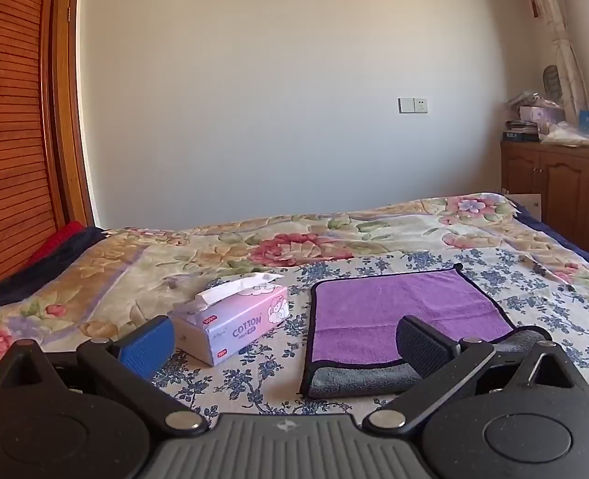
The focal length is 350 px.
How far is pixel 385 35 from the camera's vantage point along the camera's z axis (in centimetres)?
159.9

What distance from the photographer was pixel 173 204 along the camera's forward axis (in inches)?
72.82

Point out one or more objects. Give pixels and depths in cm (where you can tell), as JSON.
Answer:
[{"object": "pink tissue box", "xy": [234, 325], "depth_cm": 41.6}, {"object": "purple towel", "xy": [395, 315]}, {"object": "floral bedspread", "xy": [285, 241], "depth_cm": 95.7}]

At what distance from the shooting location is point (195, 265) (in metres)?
0.839

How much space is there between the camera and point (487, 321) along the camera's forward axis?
1.369 feet

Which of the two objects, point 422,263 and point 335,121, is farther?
point 335,121

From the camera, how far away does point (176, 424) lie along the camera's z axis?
0.189ft

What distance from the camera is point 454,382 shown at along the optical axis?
7.1 cm

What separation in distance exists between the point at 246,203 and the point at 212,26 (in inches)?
39.79

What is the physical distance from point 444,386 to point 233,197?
1.831m

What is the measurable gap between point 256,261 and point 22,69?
86.5 cm

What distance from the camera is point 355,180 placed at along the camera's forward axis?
1823 millimetres

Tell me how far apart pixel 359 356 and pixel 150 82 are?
5.999 ft

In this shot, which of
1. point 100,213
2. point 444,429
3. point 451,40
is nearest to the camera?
point 444,429

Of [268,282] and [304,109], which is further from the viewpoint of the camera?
[304,109]

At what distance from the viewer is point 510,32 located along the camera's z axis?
1.542m

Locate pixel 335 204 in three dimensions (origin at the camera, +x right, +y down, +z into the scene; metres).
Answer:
(0.222, -0.191, 1.860)

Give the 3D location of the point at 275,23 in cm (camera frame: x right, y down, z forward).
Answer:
(-9.5, -114.9, 157.8)
